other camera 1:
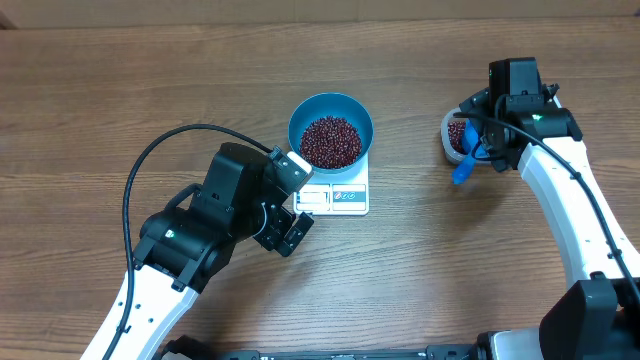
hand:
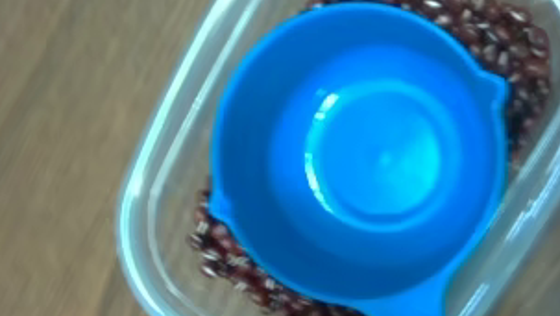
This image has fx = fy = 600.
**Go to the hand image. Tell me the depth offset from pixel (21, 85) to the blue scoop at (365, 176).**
-3.8 in.

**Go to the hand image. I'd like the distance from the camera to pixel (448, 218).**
I'd estimate 7.1 in.

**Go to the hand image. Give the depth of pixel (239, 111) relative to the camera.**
7.6 in from the camera.

